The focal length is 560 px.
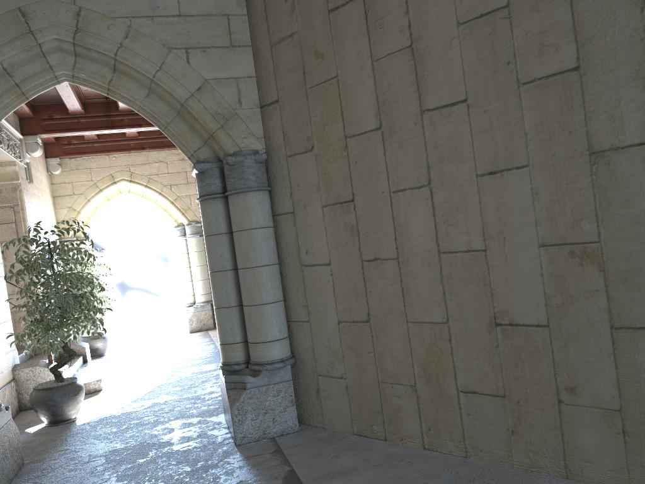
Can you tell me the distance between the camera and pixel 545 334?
2394 mm

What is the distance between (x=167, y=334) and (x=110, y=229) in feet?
8.41

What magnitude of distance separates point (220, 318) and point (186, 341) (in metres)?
4.75

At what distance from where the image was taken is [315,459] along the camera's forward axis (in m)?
3.00

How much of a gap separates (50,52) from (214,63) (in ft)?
3.05

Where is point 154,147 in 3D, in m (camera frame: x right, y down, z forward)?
(-2.62, -1.87, 8.67)

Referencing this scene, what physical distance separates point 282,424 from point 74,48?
2525 millimetres

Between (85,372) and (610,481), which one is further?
(85,372)

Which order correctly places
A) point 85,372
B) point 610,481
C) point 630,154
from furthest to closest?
point 85,372
point 610,481
point 630,154

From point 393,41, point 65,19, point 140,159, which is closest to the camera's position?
point 393,41

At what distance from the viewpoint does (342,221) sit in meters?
3.15

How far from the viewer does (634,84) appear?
2.04 m

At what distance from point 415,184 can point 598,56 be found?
3.14 feet

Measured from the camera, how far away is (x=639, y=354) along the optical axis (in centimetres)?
214

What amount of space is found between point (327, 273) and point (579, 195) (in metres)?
1.49

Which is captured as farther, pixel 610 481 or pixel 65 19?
pixel 65 19

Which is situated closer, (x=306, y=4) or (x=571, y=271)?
(x=571, y=271)

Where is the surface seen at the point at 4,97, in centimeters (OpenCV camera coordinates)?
(-181, -97, 317)

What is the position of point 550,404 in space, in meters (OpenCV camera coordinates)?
(0.99, 0.59, 2.42)

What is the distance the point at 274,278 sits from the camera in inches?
136

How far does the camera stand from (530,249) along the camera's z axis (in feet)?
7.85

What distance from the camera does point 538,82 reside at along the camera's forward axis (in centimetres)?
228

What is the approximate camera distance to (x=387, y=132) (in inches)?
112
